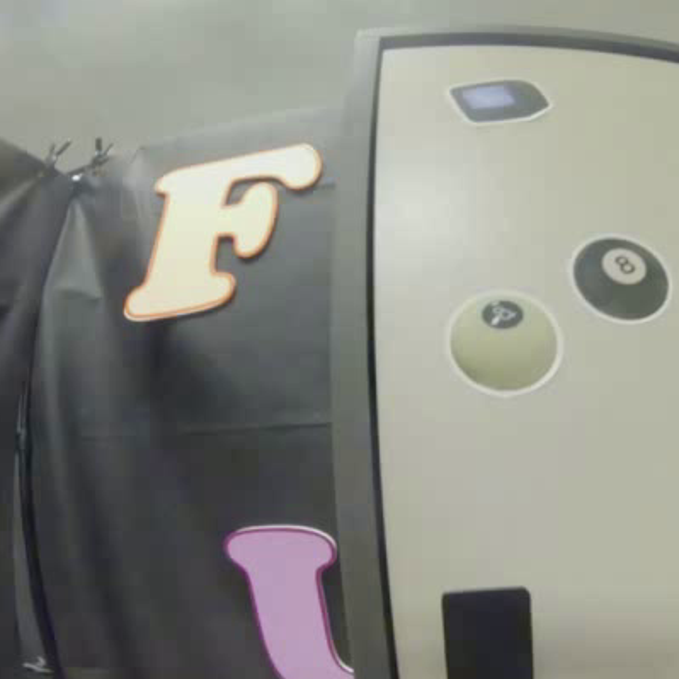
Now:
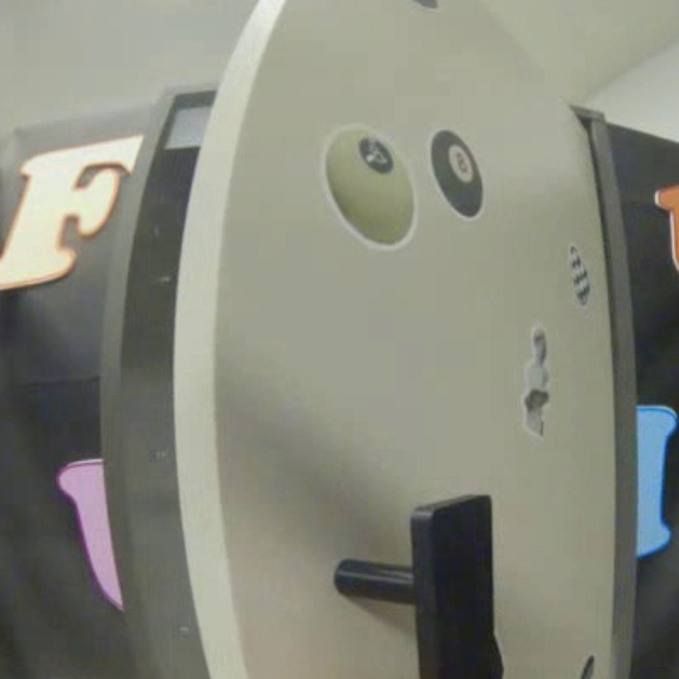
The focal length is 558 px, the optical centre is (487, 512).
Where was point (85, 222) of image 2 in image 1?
[243, 242]
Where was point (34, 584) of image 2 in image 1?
[197, 662]
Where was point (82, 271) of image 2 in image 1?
[246, 298]
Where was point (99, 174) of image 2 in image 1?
[252, 189]
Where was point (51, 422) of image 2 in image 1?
[217, 479]
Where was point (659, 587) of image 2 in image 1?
out of view
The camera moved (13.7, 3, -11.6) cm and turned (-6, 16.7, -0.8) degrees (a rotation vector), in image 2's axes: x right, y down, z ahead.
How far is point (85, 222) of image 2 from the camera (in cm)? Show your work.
Match in image 1: (243, 242)
Lens distortion: too large to triangulate
Depth by eye ~ 56.7 cm
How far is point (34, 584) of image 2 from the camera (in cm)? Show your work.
Match in image 1: (197, 662)
Lens distortion: too large to triangulate
Depth by eye ~ 62.6 cm
